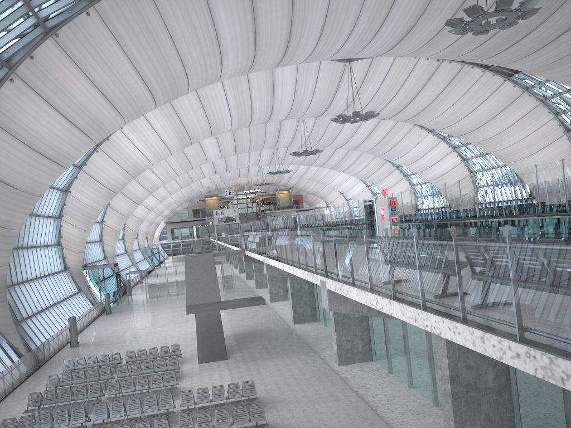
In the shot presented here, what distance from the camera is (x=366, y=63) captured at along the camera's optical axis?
41.8 m

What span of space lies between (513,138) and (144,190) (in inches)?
1668

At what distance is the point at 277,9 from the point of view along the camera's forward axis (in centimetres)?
2482

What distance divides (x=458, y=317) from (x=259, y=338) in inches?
922

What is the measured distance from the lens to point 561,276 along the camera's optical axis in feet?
12.7

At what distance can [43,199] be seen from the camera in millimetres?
35628

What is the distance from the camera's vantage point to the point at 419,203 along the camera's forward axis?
20.1m

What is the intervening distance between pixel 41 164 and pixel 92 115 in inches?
143

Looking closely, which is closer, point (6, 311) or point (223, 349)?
point (223, 349)

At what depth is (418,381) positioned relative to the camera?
17.3m

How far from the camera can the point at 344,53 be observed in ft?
105

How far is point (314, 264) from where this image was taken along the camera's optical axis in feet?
39.7

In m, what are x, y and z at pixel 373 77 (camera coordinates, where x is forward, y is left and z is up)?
(43.48, -7.77, 12.04)

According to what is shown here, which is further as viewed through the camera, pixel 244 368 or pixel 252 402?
pixel 244 368

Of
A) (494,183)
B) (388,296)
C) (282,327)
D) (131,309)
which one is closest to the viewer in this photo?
(388,296)

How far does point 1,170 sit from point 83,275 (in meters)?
23.3

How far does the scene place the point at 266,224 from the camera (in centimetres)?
4368

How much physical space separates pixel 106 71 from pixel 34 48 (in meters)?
3.42

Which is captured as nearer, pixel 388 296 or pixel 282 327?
pixel 388 296

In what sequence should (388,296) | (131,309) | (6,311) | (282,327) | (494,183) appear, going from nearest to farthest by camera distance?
(388,296) → (494,183) → (6,311) → (282,327) → (131,309)

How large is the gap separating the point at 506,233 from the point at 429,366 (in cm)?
1291

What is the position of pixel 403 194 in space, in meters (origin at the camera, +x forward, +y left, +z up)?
(21.51, -5.13, 0.84)

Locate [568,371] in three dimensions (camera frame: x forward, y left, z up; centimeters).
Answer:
(391, -224, -125)
